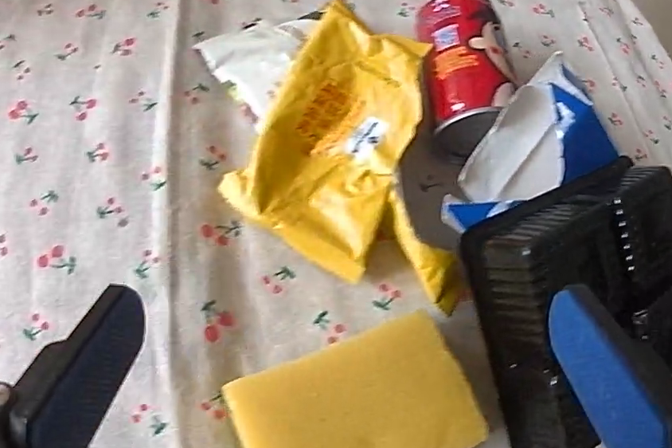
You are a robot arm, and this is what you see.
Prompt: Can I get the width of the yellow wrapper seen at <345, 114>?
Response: Somewhere near 6.2 cm.

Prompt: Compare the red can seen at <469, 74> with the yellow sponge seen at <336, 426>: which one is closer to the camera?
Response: The yellow sponge.

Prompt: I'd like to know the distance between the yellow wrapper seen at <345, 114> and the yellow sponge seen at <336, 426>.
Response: roughly 13.9 cm

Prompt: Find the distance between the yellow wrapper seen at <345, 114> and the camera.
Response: 23.2 cm or so.

